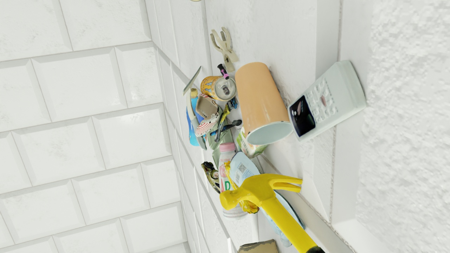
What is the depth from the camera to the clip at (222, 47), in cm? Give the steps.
Edge pixels: (213, 29), (229, 72)
Physical size parallel to the image plane ≈ 10.2 cm
Apparent size = sqrt((229 - 213)^2 + (72 - 29)^2) = 46 px
Focal length ≈ 320 px
Depth = focal length * physical size / apparent size = 320 * 10.2 / 46 = 71.0 cm
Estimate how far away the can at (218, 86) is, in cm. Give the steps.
Edge pixels: (200, 88), (236, 88)
Physical size parallel to the image plane ≈ 8.9 cm
Apparent size = 236 - 200 = 36 px
Depth = focal length * physical size / apparent size = 320 * 8.9 / 36 = 79.1 cm
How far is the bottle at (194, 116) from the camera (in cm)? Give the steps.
Edge pixels: (194, 88), (201, 147)
Physical size parallel to the image plane ≈ 21.5 cm
Apparent size = sqrt((201 - 194)^2 + (147 - 88)^2) = 59 px
Depth = focal length * physical size / apparent size = 320 * 21.5 / 59 = 116.6 cm
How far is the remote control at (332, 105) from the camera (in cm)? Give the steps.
Edge pixels: (290, 120), (359, 80)
Physical size parallel to the image plane ≈ 10.1 cm
Apparent size = sqrt((359 - 290)^2 + (120 - 80)^2) = 80 px
Depth = focal length * physical size / apparent size = 320 * 10.1 / 80 = 40.4 cm
